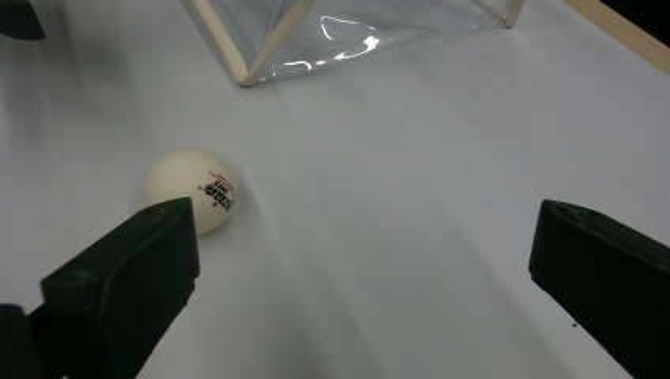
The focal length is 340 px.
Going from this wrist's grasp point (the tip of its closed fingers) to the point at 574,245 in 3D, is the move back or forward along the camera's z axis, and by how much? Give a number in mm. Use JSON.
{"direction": "back", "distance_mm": 37}

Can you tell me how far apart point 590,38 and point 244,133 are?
0.32m

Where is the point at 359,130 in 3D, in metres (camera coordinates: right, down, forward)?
(0.015, -0.036, 0.213)

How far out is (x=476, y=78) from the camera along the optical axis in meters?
0.25

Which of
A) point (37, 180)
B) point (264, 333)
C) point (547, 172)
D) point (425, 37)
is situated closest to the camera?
point (264, 333)

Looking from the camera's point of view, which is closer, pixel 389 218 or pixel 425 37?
pixel 389 218

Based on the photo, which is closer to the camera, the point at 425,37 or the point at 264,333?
the point at 264,333

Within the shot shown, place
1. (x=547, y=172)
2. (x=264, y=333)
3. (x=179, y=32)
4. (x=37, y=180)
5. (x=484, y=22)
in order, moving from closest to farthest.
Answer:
(x=264, y=333), (x=37, y=180), (x=547, y=172), (x=179, y=32), (x=484, y=22)

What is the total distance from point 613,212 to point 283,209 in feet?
0.63

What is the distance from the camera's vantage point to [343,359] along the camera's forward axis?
143 mm

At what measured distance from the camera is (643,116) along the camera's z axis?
0.25 metres

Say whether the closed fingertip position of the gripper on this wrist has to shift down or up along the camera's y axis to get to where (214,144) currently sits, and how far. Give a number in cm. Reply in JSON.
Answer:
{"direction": "up", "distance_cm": 3.2}

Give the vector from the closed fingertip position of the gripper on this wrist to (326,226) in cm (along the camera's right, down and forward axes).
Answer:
(-1.3, 1.3, 6.2)

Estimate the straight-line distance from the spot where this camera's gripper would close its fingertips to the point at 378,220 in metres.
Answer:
0.07

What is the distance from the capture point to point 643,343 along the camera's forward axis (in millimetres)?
64

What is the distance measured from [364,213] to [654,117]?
0.795 ft

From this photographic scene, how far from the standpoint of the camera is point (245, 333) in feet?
0.47

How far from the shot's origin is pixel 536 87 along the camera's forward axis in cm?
25.6

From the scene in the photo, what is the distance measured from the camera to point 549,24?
0.31 meters

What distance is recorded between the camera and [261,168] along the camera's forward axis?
0.19 metres

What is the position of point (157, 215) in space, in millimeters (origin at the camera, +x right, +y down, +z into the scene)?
(-39, 6, 76)

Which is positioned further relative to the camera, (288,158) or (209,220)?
(288,158)

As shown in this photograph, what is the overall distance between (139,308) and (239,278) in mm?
95

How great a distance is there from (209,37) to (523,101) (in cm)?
23.0

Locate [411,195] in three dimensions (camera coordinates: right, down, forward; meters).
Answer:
(0.043, 0.003, 0.191)

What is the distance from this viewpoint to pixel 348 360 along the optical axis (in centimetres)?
14.3

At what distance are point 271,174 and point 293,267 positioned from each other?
0.05m
